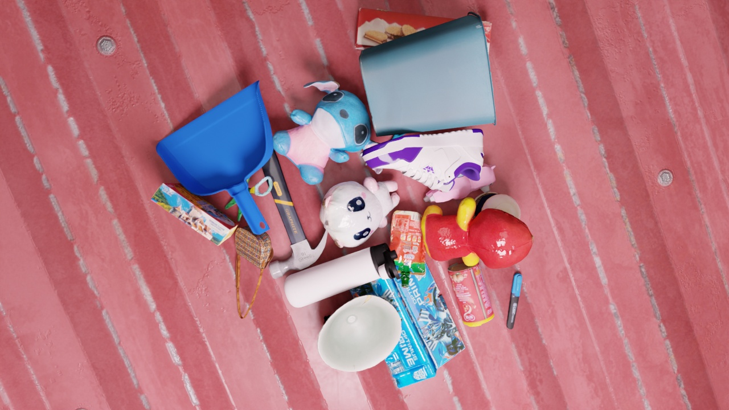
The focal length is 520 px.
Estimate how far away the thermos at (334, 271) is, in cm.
101.8
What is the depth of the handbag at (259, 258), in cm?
104.2
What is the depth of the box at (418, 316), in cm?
108.3
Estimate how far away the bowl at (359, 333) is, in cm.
103.8
